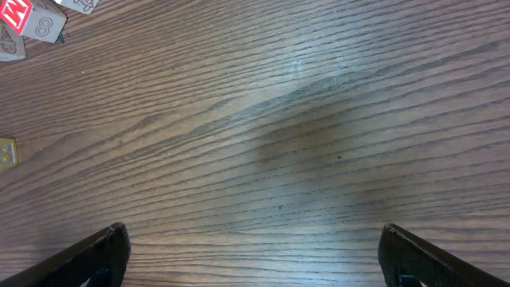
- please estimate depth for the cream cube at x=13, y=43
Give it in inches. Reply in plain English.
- Depth: 10.1 inches.
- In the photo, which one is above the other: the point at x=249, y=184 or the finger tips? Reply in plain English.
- The point at x=249, y=184 appears above the finger tips in the photo.
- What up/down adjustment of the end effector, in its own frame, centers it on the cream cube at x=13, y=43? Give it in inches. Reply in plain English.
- Target offset 2.2 inches up.
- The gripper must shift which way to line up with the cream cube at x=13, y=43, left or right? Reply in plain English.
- Left, as far as I can tell.
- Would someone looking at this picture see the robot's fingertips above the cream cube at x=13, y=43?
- No.
